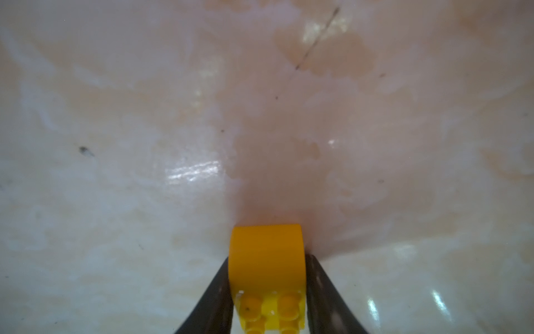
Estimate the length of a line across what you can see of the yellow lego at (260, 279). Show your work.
True size ≈ 3.1 cm
Edge pixels: (229, 281), (305, 278)
Size in the image = √((305 - 229)² + (281 - 278)²) = 76 px
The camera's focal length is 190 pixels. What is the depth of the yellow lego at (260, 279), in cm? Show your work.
Depth = focal length · true size / size in the image = 190 · 3.1 / 76 = 7.8 cm
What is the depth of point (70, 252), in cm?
9.7
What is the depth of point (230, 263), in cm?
7.7
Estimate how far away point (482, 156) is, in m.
0.068
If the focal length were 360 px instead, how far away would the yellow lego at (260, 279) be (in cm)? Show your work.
Depth = focal length · true size / size in the image = 360 · 3.1 / 76 = 14.7 cm
